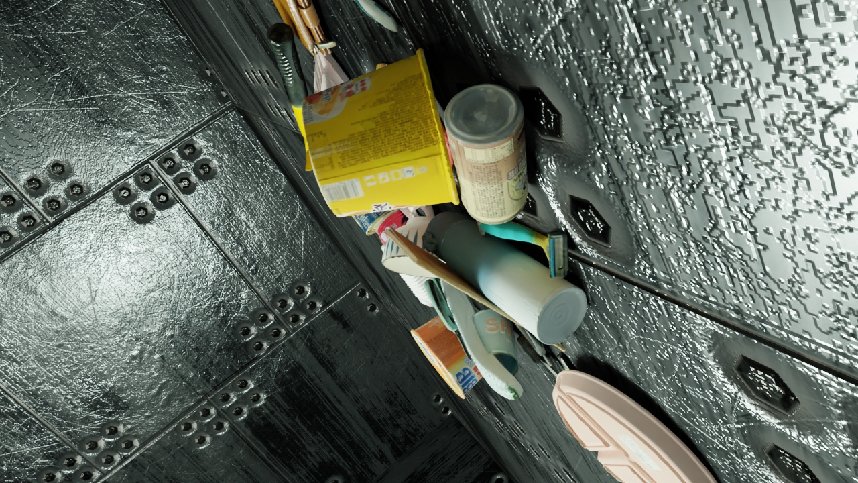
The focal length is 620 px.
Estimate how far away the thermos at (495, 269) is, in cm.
66.7
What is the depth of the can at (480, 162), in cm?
49.1
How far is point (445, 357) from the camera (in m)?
1.029
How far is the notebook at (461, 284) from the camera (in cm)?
72.6
